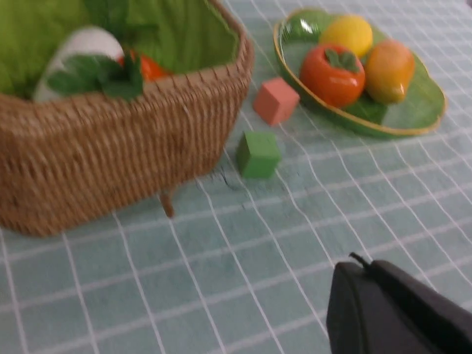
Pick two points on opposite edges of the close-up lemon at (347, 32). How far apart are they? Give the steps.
Real span ≈ 6.3 cm
Opposite edges: (328, 26), (372, 40)
Apparent span = sqrt((372 - 328)^2 + (40 - 26)^2) = 46 px
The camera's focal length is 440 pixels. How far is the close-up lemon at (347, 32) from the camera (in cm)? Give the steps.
Depth = focal length * real span / apparent span = 440 * 6.3 / 46 = 60.3 cm
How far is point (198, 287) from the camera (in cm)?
38.5
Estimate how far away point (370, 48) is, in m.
0.629
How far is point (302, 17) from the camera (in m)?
0.639
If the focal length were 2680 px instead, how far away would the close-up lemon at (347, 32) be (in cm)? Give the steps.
Depth = focal length * real span / apparent span = 2680 * 6.3 / 46 = 367.0 cm
